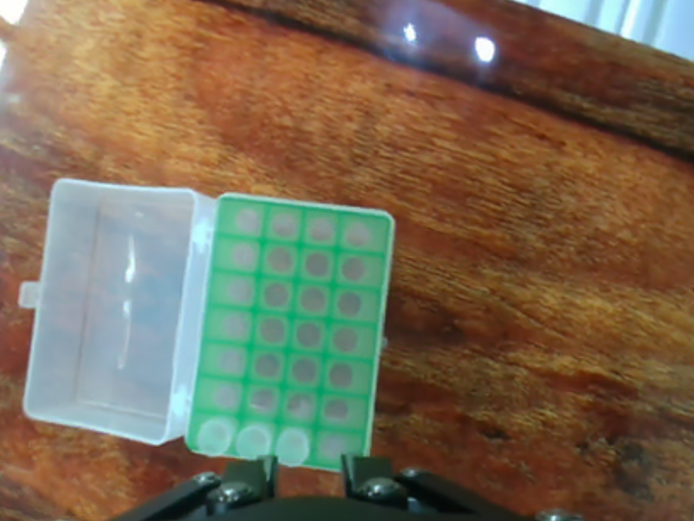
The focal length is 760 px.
**Question:** Estimate the distance between the camera and pixel x=576, y=267. Give it in m. Digits only.
**Answer:** 0.499

**Question:** Give the depth of pixel x=666, y=50 relative to the camera. Give it in m. Digits only.
**Answer:** 0.507

**Question:** I want to know how far pixel x=475, y=336 is from the camera. Give it in m. Digits only.
**Answer:** 0.496

**Question:** How far is pixel x=523, y=401 from where the picture was taken? Give it in m. Digits only.
**Answer:** 0.494

